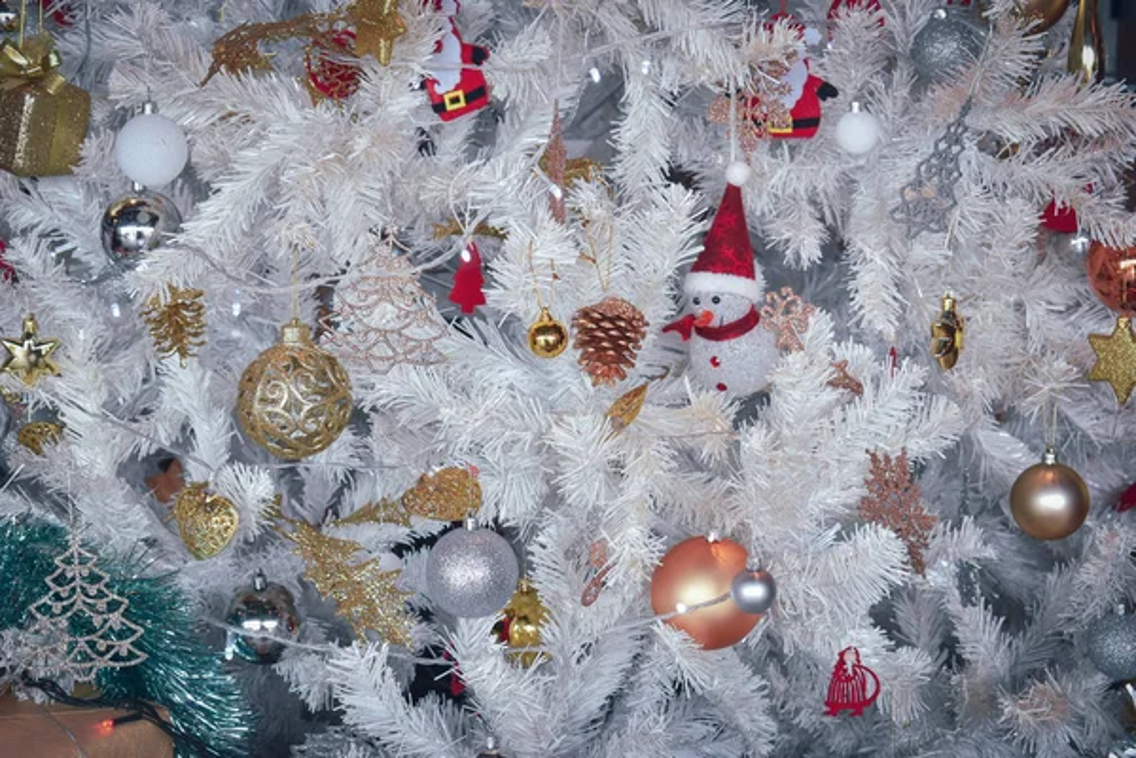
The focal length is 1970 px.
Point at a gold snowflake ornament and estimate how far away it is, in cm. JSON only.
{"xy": [898, 505], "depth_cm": 137.1}
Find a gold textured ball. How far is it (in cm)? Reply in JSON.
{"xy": [294, 397], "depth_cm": 129.5}
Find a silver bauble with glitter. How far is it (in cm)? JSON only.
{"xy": [472, 573], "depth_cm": 132.9}
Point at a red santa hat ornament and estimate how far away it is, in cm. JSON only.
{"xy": [727, 247], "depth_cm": 135.2}
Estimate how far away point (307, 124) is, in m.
1.297
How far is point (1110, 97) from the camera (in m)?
1.359
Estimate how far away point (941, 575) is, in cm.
148.1
